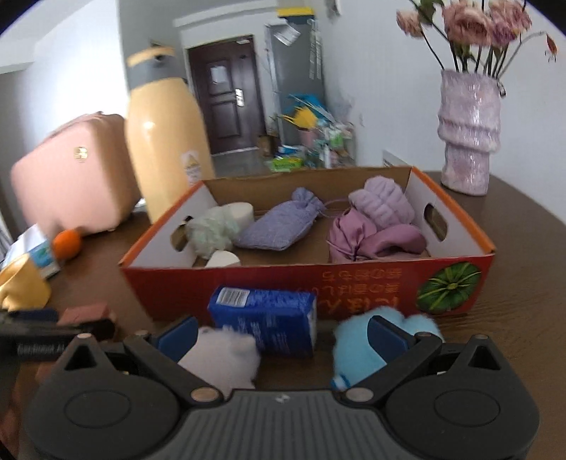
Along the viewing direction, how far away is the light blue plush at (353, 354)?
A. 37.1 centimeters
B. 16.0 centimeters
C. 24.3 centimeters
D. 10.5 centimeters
B
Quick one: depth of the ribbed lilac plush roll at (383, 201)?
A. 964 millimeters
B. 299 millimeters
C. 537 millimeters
B
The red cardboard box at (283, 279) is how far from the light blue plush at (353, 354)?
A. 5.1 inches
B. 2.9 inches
B
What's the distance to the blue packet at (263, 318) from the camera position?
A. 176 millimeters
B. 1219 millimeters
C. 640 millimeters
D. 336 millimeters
A
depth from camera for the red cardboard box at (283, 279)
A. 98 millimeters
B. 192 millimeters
B
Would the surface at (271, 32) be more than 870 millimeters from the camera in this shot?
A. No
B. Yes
B
